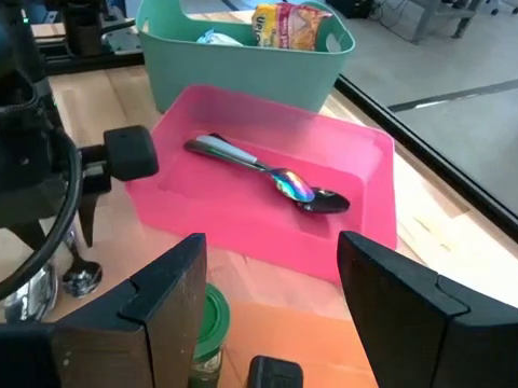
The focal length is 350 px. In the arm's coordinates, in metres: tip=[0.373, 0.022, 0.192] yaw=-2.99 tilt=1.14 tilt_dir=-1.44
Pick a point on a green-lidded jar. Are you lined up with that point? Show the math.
Green-lidded jar: pixel (213, 340)
Spot straight below the gripper: (253, 379)
Error right in the image ≈ -0.023 m
Error up in the image ≈ 0.011 m
Image right, in the arm's axes = (cos(yaw), sin(yaw)) = (cos(-2.99), sin(-2.99)) = (-0.989, -0.151)
Image up, in the arm's axes = (-sin(yaw), cos(yaw)) = (0.151, -0.989)
Move = error right × image right + error up × image up = -0.023 × (-0.989, -0.151) + 0.011 × (0.151, -0.989) = (0.024, -0.007) m
Target = tip + move = (0.373, 0.022) + (0.024, -0.007) = (0.397, 0.015) m
Distance to move = √(0.024² + (-0.007)²) = 0.025 m
Lined up (within 0.02 m)? 0.025 ≥ 0.02, so no
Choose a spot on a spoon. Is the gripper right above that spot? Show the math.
Spoon: pixel (328, 204)
Spot straight below the gripper: (253, 379)
Error right in the image ≈ 0.090 m
Error up in the image ≈ 0.203 m
Image right, in the arm's axes = (cos(yaw), sin(yaw)) = (cos(-2.99), sin(-2.99)) = (-0.989, -0.151)
Image up, in the arm's axes = (-sin(yaw), cos(yaw)) = (0.151, -0.989)
Move = error right × image right + error up × image up = 0.090 × (-0.989, -0.151) + 0.203 × (0.151, -0.989) = (-0.058, -0.214) m
Target = tip + move = (0.373, 0.022) + (-0.058, -0.214) = (0.315, -0.192) m
Distance to move = √((-0.058)² + (-0.214)²) = 0.222 m
Lined up (within 0.02 m)? 0.222 ≥ 0.02, so no
